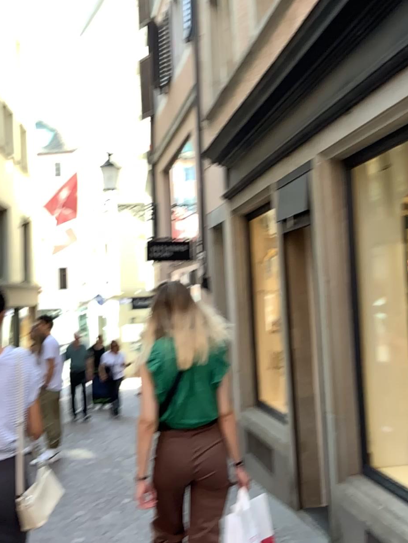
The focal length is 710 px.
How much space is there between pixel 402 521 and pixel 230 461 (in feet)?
3.55

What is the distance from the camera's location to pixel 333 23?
3.94m

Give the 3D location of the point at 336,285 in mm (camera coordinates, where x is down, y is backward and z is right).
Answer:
(90, -4504, 848)

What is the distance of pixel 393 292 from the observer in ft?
14.8

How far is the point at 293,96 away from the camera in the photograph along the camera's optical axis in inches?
189

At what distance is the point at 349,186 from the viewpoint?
4.51m

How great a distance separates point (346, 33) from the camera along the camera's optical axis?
12.6ft

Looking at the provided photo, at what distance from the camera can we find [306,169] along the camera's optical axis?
4.71 meters

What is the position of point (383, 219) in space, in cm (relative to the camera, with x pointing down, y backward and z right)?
(-34, -453, 116)

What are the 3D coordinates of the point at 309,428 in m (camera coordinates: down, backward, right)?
(1.07, -4.85, 0.72)

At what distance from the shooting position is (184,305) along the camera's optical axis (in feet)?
10.5

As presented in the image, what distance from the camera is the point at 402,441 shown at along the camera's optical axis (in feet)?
14.7

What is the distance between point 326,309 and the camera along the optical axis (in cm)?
452
